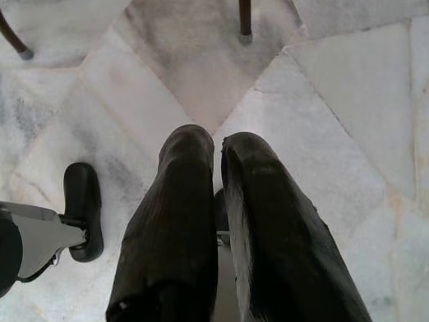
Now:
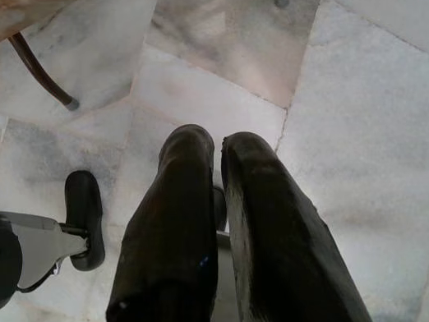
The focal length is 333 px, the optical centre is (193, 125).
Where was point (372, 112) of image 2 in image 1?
hidden
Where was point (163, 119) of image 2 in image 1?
[98, 100]
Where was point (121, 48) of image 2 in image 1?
[89, 22]
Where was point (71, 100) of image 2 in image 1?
[24, 50]
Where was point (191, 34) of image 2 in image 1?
[154, 34]
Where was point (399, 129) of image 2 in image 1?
hidden
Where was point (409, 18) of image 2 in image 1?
[351, 101]
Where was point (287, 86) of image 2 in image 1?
[217, 116]
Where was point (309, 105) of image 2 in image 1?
hidden
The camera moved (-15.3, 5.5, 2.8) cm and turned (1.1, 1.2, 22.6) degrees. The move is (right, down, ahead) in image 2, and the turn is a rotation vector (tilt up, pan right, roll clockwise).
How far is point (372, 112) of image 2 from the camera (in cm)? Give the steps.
Match in image 1: hidden, so can't triangulate
Depth ≈ 61.9 cm
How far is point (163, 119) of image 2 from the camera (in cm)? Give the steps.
Match in image 1: (98, 100)
Lens distortion: small
With the camera's turn undone = (98, 100) rotated by (-1.1, -1.2, -22.6) degrees = (90, 146)
Parallax in x = 90 - 163 = -73 px
Pixels from centre = 90 - 193 = -103 px
Depth = (focal length · move right - pixels from centre · move ahead) / parallax = (333 · (-15.3) - (-103) · 2.8) / (-73) = (-5094.9 - (-288.4)) / (-73) = -4806.5 / (-73) = 65.8 cm
